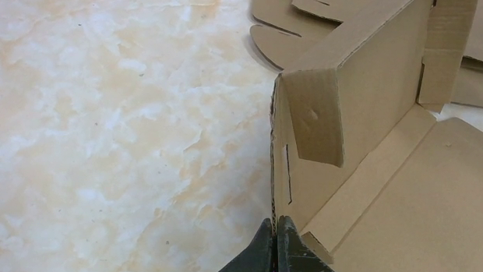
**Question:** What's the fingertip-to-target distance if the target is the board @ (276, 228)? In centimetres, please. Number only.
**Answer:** 2.0

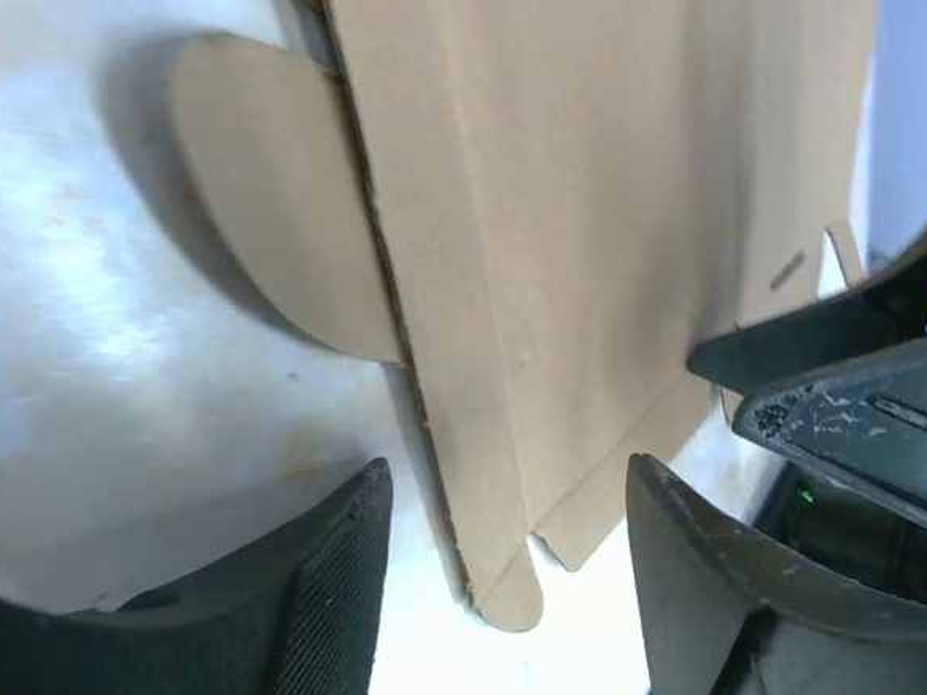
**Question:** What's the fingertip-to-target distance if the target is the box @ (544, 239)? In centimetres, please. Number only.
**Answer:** 7.0

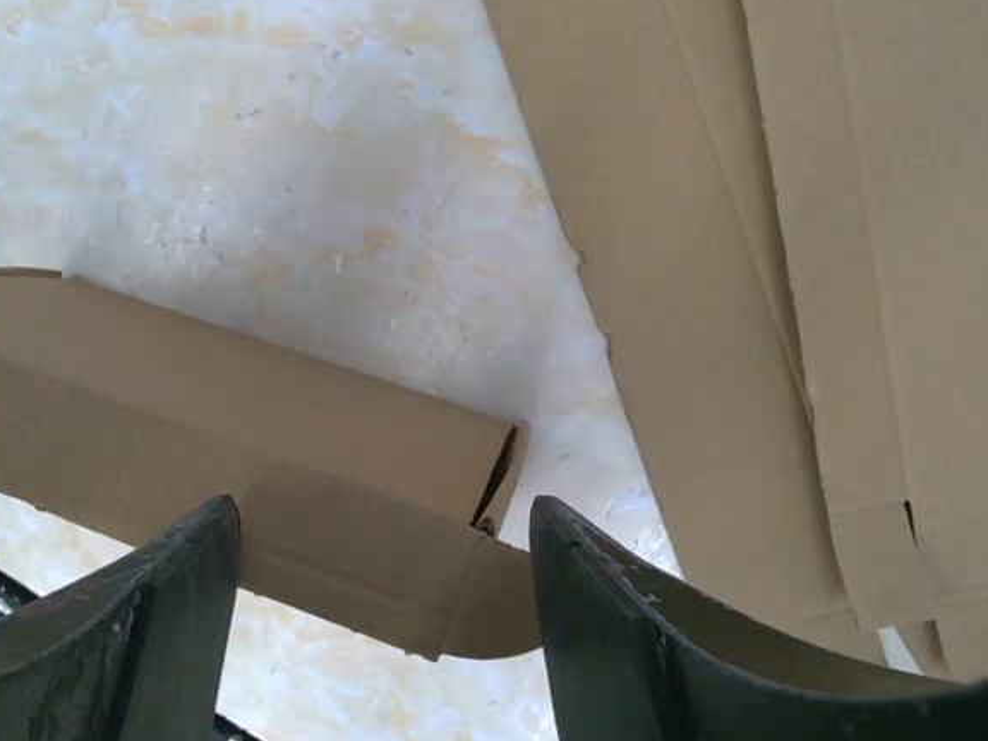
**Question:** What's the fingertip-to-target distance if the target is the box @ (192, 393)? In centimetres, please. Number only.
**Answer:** 7.0

